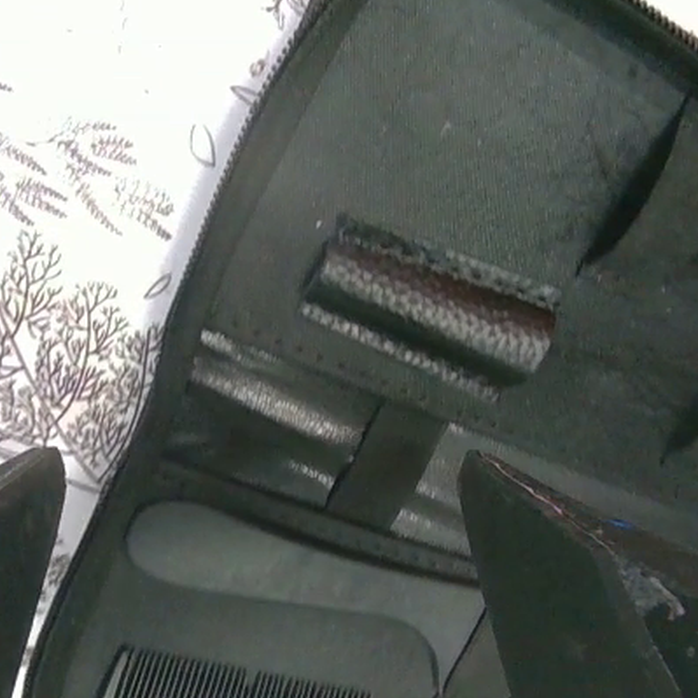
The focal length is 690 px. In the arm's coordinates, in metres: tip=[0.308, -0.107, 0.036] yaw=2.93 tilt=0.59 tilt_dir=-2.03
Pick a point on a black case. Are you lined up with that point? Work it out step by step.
Black case: pixel (520, 231)
Spot straight below the gripper: (253, 446)
Offset right in the picture ≈ 0.058 m
Offset up in the picture ≈ 0.049 m
Picture right, in the arm's axes = (cos(yaw), sin(yaw)) = (cos(2.93), sin(2.93)) = (-0.978, 0.210)
Picture up, in the arm's axes = (-sin(yaw), cos(yaw)) = (-0.210, -0.978)
Move = offset right * picture right + offset up * picture up = 0.058 * (-0.978, 0.210) + 0.049 * (-0.210, -0.978) = (-0.067, -0.036) m
New position = tip + move = (0.308, -0.107) + (-0.067, -0.036) = (0.241, -0.143) m
Length of the move = sqrt((-0.067)^2 + (-0.036)^2) = 0.076 m
Lined up (within 0.02 m)? 0.076 >= 0.02, so no
